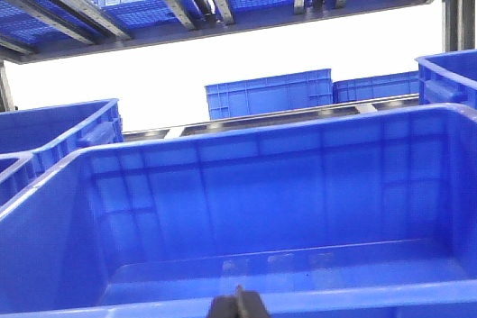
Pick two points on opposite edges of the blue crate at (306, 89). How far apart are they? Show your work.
Physical size ≈ 42.6 cm
Edge pixels: (208, 103), (331, 86)
Apparent size = √((331 - 208)² + (103 - 86)²) = 124 px
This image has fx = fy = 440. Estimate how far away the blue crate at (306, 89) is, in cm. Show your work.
Depth = focal length × physical size / apparent size = 440 × 42.6 / 124 = 151.2 cm
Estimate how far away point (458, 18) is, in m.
1.793
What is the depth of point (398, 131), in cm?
48.2
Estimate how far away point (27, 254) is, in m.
0.385
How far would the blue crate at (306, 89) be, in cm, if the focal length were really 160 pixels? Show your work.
Depth = focal length × physical size / apparent size = 160 × 42.6 / 124 = 55.0 cm
